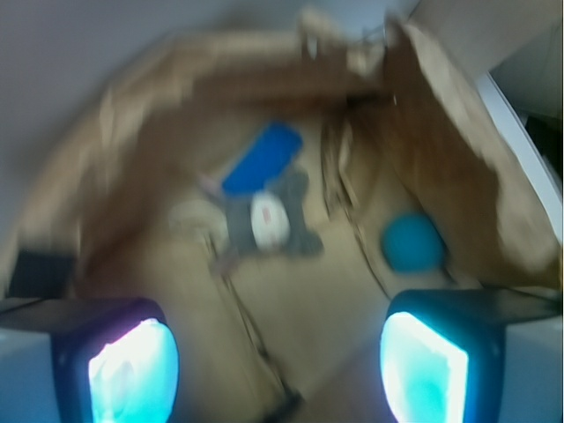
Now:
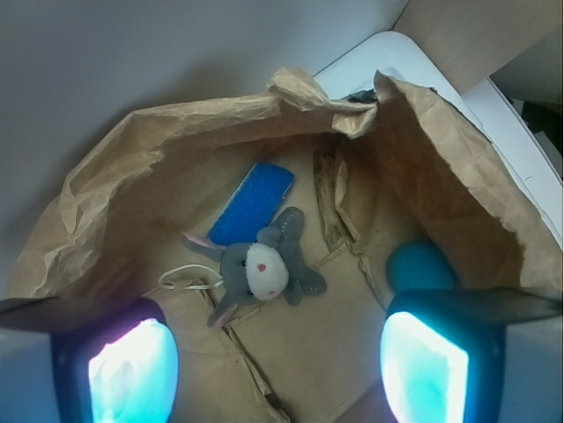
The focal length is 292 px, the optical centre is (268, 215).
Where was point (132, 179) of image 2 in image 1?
[163, 105]
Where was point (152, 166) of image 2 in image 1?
[181, 100]
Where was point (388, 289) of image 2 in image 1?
[380, 257]
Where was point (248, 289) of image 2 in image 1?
[251, 235]
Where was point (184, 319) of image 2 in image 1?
[186, 265]
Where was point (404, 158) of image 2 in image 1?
[406, 132]
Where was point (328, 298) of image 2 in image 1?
[323, 260]
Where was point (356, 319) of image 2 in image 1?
[347, 283]
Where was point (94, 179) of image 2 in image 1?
[130, 99]
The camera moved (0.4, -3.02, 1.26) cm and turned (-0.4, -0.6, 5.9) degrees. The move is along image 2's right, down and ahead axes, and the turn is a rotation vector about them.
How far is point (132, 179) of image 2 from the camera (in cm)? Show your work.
Same point in image 1: (163, 105)
Lens distortion: small
Without the rotation = (163, 105) rotated by (0.4, 0.6, -5.9) degrees = (155, 114)
Parallax in y = 114 − 179 = -65 px
Pixels from centre = 114 − 215 = -101 px
Depth = (focal length × move down − pixels from centre × move ahead) ÷ parallax = (292 × (-3.02) − (-101) × 1.26) ÷ (-65) = (-881.84 − (-127.26)) ÷ (-65) = -754.58 ÷ (-65) = 11.6 cm
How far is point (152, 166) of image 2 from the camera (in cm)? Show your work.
Same point in image 1: (181, 100)
Lens distortion: small
Without the rotation = (181, 100) rotated by (0.4, 0.6, -5.9) degrees = (173, 107)
Parallax in y = 107 − 166 = -59 px
Pixels from centre = 107 − 215 = -108 px
Depth = (focal length × move down − pixels from centre × move ahead) ÷ parallax = (292 × (-3.02) − (-108) × 1.26) ÷ (-59) = (-881.84 − (-136.08)) ÷ (-59) = -745.76 ÷ (-59) = 12.6 cm
